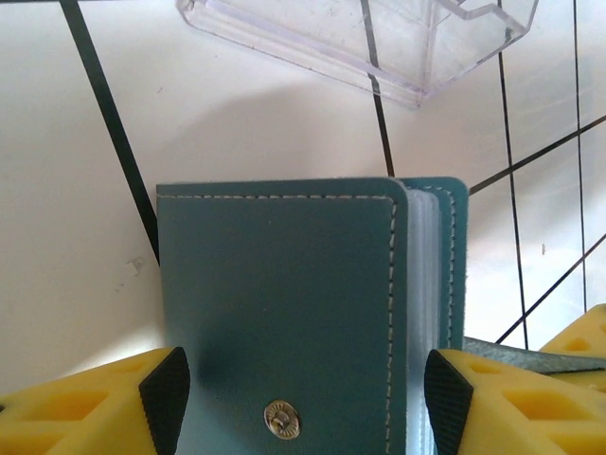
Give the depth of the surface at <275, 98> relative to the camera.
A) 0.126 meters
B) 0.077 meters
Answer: A
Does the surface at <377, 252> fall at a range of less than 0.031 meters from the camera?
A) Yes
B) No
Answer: B
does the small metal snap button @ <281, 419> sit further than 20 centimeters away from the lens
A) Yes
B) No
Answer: B
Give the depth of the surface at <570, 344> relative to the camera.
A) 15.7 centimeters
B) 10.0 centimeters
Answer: B
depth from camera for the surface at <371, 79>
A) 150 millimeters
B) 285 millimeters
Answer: A
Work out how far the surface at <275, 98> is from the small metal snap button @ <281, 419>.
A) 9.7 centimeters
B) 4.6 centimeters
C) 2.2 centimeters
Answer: A
